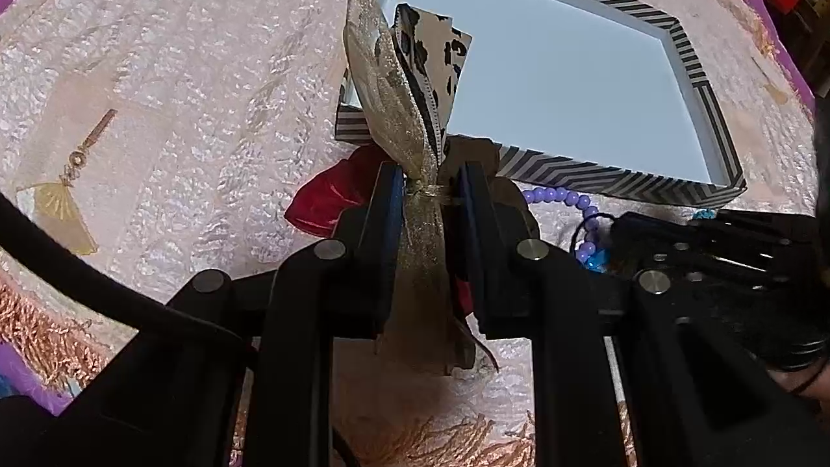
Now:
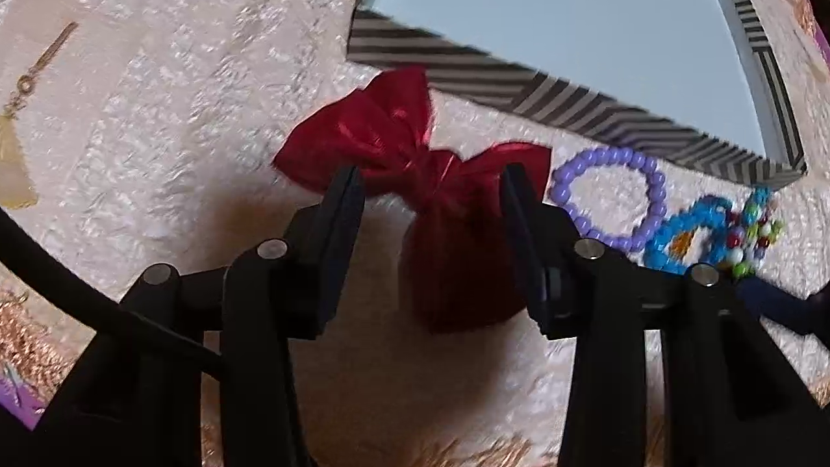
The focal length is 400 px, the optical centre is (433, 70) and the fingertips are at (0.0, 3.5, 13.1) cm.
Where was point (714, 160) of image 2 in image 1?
[646, 189]
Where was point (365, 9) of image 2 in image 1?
[347, 104]
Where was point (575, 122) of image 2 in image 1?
[513, 173]
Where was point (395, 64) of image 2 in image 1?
[370, 141]
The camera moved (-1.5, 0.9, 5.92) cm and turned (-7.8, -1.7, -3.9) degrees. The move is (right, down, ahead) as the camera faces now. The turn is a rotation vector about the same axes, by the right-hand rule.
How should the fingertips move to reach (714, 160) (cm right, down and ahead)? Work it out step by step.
Same point in image 1: (646, 189)
Lens distortion: too large to triangulate
Estimated depth ≈ 18.8 cm
Right of the camera ≈ 16.5 cm
Down from the camera ≈ 5.3 cm
From the fingertips = (right, down, depth) - fingertips = (16.5, 5.3, 18.8) - (0.0, 3.5, 13.1) = (16.5, 1.8, 5.7) cm
If I closed now, would that point be between the fingertips? no
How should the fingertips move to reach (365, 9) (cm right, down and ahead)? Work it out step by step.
Same point in image 1: (347, 104)
Lens distortion: small
Corrected for the turn = (347, 104) rotated by (7.8, 1.7, 3.9) degrees = (359, 44)
Shift in y = 44 - 9 = 35 px
Pixels from centre = 44 - 70 = -26 px
Depth = (focal length * move down - pixels from centre * move ahead) / shift = (400 * 0.9 - (-26) * 5.92) / 35 = (360 - (-153.92)) / 35 = 513.92 / 35 = 14.7 cm
Right of the camera = (x - centre x) * depth / focal length = (365 - 433) * 14.7 / 400 = -2.5 cm
Down from the camera = (y - centre y) * depth / focal length = (9 - 70) * 14.7 / 400 = -2.2 cm
From the fingertips = (right, down, depth) - fingertips = (-2.5, -2.2, 14.7) - (0.0, 3.5, 13.1) = (-2.5, -5.7, 1.6) cm
If I closed now, would that point be between the fingertips? no
